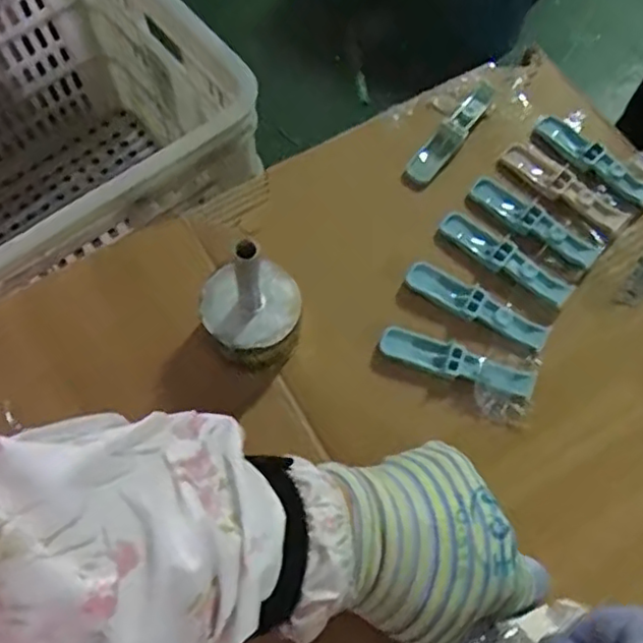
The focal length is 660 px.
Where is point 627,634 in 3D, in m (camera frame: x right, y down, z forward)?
(0.115, 0.118, 0.247)

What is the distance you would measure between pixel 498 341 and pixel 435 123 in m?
0.180

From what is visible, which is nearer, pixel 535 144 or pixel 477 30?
pixel 535 144

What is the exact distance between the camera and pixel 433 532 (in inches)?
12.78

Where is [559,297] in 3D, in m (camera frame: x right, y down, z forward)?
(0.162, -0.016, 0.448)

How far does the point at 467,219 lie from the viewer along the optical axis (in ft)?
1.552

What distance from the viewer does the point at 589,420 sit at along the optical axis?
1.370ft

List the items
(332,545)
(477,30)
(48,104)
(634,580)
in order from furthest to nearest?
1. (477,30)
2. (48,104)
3. (634,580)
4. (332,545)

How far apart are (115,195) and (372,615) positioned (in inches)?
14.37

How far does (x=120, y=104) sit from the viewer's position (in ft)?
2.965

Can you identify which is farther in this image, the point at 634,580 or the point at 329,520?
the point at 634,580

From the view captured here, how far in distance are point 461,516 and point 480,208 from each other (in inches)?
9.35

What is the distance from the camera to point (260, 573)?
0.256 meters

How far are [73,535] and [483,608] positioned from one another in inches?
8.25

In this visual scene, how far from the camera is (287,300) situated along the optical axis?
402 mm

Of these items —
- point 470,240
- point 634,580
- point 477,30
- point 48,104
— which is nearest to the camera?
point 634,580

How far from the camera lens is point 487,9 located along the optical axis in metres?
0.987

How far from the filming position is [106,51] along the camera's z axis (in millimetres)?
830

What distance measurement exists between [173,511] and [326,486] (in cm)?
9.2

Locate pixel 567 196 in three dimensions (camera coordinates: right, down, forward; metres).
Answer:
(0.177, -0.090, 0.474)

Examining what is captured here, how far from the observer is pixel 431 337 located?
1.441ft

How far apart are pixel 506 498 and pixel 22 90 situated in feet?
2.431

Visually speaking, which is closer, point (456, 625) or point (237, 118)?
point (456, 625)
